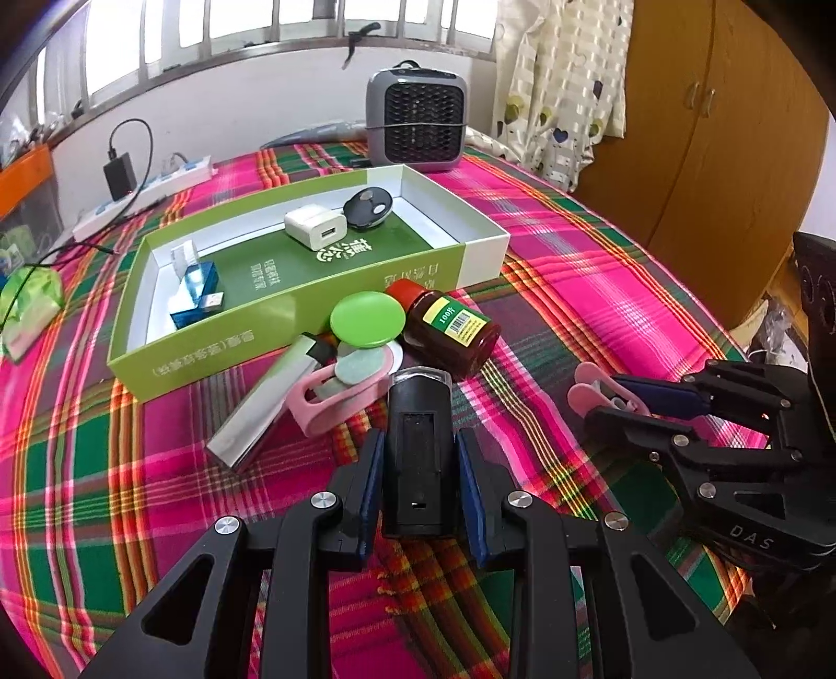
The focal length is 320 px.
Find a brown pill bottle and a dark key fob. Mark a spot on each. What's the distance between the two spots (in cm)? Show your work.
Brown pill bottle: at (451, 336), depth ≈ 13.9 cm
Dark key fob: at (367, 210), depth ≈ 23.0 cm
Difference across the image ≈ 11.7 cm
Depth difference = 23.0 − 13.9 = 9.1 cm
Distance = √(difference across the image² + depth difference²) = √(11.7² + 9.1²) = 14.8 cm
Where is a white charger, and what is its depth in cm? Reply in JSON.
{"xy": [317, 227], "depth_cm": 20.4}
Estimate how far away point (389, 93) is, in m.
0.251
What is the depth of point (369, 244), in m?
0.225
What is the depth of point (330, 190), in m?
0.243
